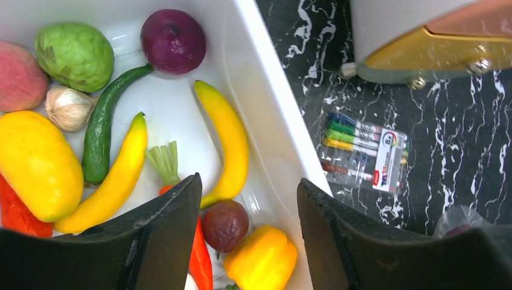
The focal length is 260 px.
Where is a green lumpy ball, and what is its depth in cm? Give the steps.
Position in the image: (73, 48)
Opposite edges: (68, 86), (80, 22)
Apparent size = sqrt((80 - 68)^2 + (86 - 22)^2) = 65 px
Physical size: about 6.6 cm
Distance = focal length * physical size / apparent size = 260 * 6.6 / 65 = 26.4 cm
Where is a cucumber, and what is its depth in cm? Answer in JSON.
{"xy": [95, 157], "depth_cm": 29.0}
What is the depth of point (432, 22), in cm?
21.2
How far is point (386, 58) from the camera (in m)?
0.270
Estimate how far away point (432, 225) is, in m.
0.422
